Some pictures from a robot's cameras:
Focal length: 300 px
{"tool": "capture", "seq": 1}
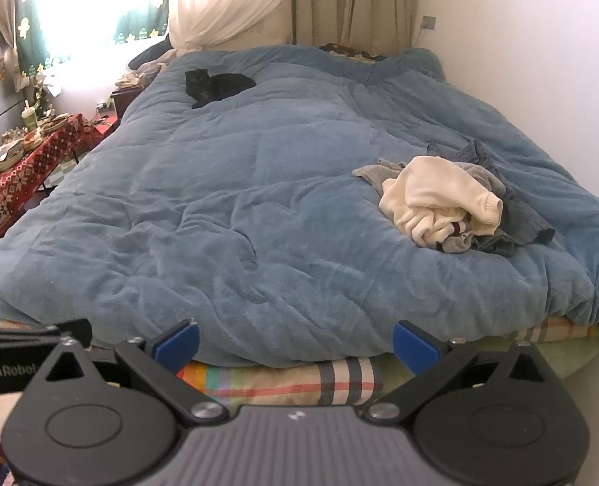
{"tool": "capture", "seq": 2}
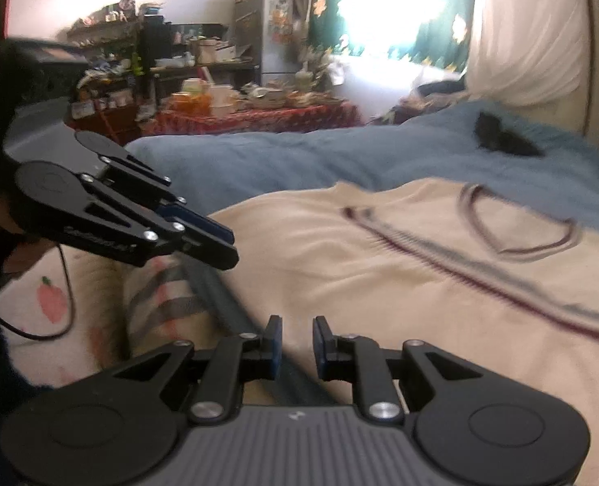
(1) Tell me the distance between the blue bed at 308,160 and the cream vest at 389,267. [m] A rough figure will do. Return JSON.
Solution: {"estimate_m": 0.28}
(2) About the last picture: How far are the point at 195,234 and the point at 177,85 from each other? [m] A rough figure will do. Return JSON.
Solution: {"estimate_m": 2.55}
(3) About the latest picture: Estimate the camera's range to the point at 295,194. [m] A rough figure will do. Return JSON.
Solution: {"estimate_m": 0.31}
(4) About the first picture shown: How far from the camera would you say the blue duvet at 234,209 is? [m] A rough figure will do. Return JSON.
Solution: {"estimate_m": 0.54}
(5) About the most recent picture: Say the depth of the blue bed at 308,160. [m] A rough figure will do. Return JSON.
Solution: {"estimate_m": 0.46}
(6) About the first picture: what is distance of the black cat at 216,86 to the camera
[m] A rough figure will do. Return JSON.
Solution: {"estimate_m": 1.22}
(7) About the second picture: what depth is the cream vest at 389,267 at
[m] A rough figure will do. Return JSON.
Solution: {"estimate_m": 0.23}
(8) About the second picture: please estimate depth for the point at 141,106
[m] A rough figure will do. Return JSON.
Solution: {"estimate_m": 2.13}
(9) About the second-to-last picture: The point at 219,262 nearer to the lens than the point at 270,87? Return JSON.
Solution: {"estimate": true}
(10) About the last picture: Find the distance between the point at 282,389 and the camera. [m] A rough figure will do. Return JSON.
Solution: {"estimate_m": 0.17}
